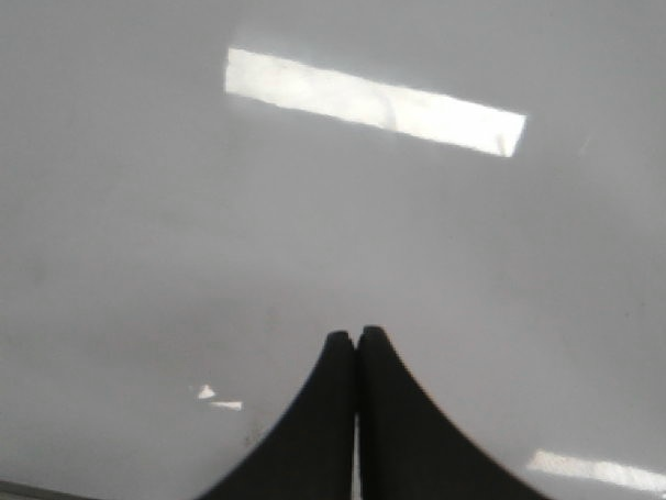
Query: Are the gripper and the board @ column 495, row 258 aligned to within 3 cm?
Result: No
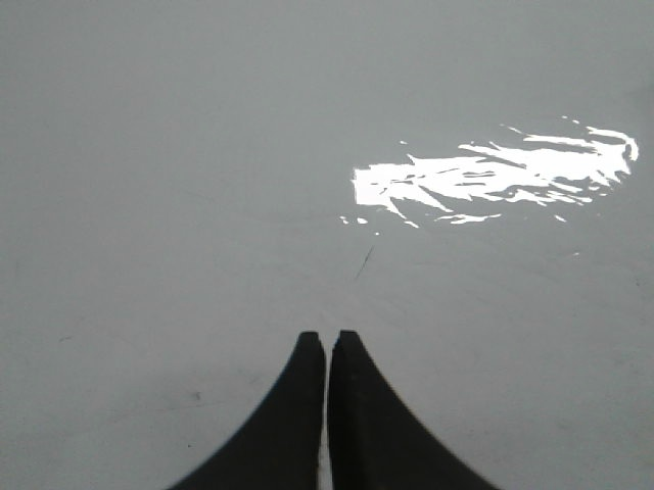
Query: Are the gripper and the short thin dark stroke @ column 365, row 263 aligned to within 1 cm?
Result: No
